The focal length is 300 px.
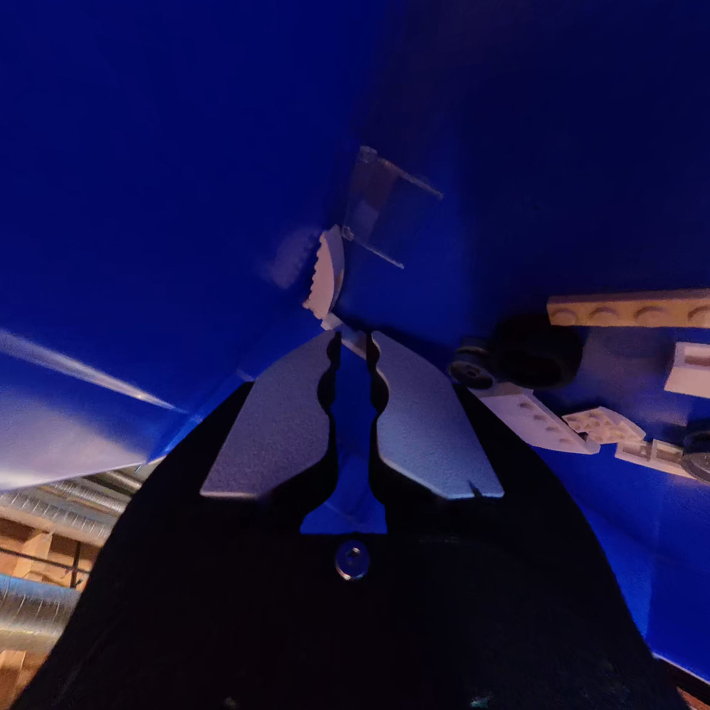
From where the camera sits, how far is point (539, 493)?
0.06 metres

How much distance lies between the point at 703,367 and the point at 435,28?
87mm

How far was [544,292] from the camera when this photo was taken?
0.260ft

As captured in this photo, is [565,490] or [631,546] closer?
[565,490]

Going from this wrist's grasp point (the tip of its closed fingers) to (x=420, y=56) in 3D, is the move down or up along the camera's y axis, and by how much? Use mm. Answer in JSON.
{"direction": "up", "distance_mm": 45}

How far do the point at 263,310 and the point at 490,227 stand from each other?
2.96 inches

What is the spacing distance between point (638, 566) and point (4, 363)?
0.28 m

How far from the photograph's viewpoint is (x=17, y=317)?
39 mm

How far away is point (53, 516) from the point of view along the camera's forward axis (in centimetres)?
373.8

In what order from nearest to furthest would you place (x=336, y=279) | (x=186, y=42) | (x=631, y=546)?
(x=186, y=42)
(x=336, y=279)
(x=631, y=546)

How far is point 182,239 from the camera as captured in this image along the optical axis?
5.0cm

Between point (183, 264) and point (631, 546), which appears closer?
point (183, 264)

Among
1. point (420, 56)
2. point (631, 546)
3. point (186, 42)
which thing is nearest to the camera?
point (186, 42)

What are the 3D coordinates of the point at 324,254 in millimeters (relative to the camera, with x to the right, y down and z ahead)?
(-11, -35, 103)

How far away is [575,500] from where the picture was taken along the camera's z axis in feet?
0.56

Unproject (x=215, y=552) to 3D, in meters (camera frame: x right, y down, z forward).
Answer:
(-0.024, 0.033, 0.051)

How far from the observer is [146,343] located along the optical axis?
0.212ft

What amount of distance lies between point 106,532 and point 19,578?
2080 mm

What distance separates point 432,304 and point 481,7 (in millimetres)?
70

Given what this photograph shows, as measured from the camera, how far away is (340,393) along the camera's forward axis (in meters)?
0.15

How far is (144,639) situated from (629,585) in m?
0.24

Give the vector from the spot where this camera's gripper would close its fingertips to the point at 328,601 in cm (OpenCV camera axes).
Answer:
(-0.4, 4.6, -9.9)

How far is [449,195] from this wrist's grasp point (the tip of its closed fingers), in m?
0.08

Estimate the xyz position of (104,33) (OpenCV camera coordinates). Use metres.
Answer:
(-0.022, -0.028, 0.026)

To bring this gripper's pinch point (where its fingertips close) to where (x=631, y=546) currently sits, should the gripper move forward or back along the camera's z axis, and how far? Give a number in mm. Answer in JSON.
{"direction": "forward", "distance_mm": 30}

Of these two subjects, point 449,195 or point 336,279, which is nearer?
point 449,195

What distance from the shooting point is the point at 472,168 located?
0.06m
